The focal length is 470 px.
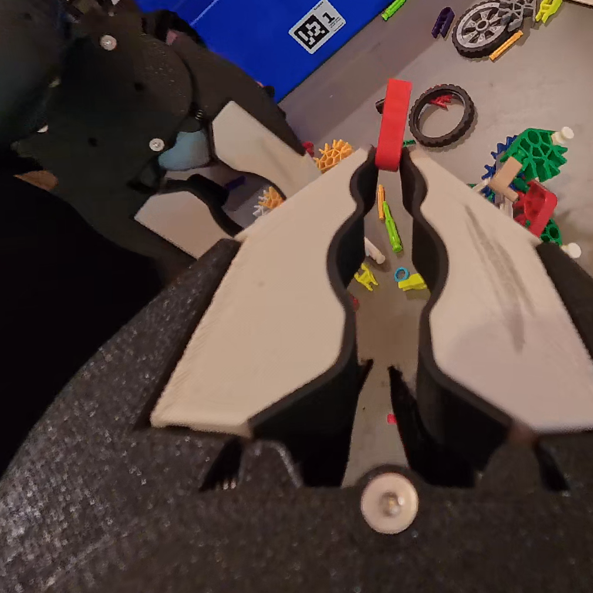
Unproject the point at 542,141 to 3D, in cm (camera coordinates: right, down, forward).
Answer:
(10.6, -6.6, 17.6)

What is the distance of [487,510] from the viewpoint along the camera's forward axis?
0.175ft

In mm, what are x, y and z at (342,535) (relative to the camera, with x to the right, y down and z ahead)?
(6, 24, 55)

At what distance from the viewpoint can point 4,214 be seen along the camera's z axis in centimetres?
35.7

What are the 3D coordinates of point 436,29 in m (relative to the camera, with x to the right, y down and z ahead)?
(0.102, -0.195, 0.302)

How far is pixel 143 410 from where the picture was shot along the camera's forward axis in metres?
0.075

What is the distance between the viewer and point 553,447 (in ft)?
0.199

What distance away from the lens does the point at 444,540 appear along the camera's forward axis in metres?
0.052

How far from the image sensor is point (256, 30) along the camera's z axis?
0.344m

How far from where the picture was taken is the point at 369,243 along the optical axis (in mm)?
290

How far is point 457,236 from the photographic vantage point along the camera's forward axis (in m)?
0.092

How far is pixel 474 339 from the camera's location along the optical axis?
0.074 meters
